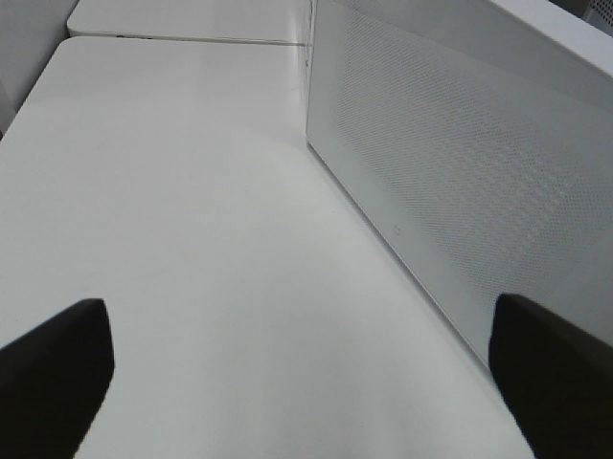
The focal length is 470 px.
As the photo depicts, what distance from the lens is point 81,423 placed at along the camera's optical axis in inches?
4.16

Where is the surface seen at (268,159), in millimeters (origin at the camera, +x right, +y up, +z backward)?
(-40, 55, -524)

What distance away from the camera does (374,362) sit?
0.368 meters

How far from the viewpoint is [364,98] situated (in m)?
0.405

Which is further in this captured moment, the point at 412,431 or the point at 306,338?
the point at 306,338

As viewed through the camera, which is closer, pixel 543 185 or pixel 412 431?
pixel 543 185

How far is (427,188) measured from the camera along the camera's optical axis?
36.2 cm

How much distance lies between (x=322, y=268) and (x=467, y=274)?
0.129 meters

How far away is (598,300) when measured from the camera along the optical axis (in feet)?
0.837

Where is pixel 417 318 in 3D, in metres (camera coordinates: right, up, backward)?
(0.094, -0.092, -0.395)

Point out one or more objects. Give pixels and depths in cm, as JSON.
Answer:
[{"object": "microwave door", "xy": [450, 163], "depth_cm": 32.9}]

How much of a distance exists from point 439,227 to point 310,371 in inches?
5.82

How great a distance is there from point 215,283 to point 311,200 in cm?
13.3

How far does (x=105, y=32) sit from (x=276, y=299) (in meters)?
0.520

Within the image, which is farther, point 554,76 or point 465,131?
point 465,131

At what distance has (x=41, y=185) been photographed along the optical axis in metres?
0.485

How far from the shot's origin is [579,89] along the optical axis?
0.228 meters

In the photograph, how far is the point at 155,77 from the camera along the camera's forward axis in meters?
0.624
